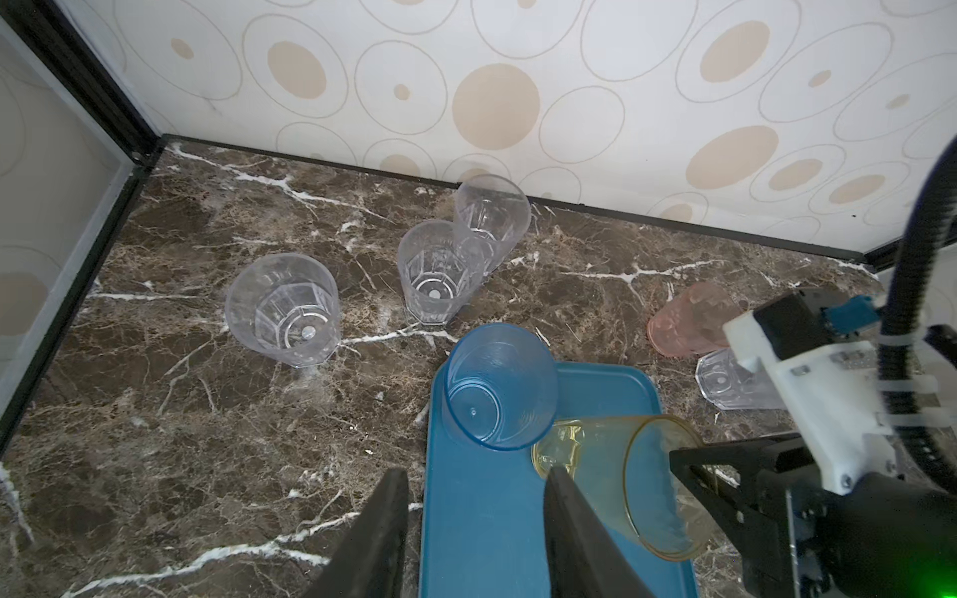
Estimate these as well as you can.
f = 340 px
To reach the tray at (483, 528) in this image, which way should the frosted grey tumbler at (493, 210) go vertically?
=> down
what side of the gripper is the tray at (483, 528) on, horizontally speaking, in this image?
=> right
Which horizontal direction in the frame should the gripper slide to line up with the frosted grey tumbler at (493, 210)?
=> right
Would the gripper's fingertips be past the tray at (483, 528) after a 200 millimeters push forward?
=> yes
